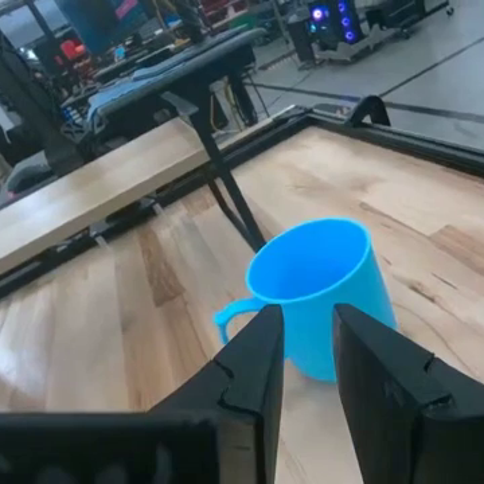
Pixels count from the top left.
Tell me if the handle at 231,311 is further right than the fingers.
no

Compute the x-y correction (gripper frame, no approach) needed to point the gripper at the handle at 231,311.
Go 3.3 cm left and 9.1 cm down.

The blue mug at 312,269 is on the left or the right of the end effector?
From what I can see, right.

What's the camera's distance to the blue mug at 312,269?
That's 32.7 cm.

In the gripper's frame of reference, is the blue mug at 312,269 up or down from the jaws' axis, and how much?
You'd move 7.8 cm down.

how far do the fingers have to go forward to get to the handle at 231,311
16.5 cm in the pointing direction.

